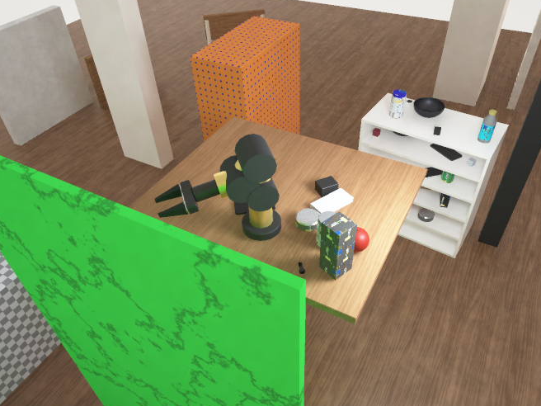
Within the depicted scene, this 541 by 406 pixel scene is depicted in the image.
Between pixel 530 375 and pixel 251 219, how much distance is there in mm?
1452

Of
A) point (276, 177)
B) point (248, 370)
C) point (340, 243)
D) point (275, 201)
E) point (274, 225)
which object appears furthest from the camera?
point (276, 177)

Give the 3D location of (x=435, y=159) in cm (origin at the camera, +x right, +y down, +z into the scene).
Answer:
(81.6, -21.5, 219.0)

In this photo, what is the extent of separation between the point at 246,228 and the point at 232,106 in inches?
38.27

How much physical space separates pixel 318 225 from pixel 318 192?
273 mm

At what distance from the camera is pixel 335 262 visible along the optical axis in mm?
1284

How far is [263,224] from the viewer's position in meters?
1.452

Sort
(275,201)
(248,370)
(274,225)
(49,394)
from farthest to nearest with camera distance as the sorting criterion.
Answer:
(49,394), (274,225), (275,201), (248,370)

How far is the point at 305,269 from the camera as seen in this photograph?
4.495 feet

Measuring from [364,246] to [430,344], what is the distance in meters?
0.958

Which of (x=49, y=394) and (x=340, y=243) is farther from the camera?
(x=49, y=394)

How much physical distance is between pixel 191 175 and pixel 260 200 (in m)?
0.489

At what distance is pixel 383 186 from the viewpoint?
1.650 metres

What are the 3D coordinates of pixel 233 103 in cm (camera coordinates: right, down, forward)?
(-18.4, -49.9, 222.5)

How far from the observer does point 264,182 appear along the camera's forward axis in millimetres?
1339

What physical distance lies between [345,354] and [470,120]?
1.296 meters

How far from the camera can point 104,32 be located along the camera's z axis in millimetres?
2577

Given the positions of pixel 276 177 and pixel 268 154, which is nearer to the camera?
pixel 268 154

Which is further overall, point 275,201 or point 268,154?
point 275,201

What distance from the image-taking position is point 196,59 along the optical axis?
2169mm

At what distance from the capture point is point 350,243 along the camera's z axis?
126.7 centimetres

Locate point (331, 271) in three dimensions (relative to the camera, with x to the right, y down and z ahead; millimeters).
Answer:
(182, 204, 1328)

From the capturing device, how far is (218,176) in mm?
1324
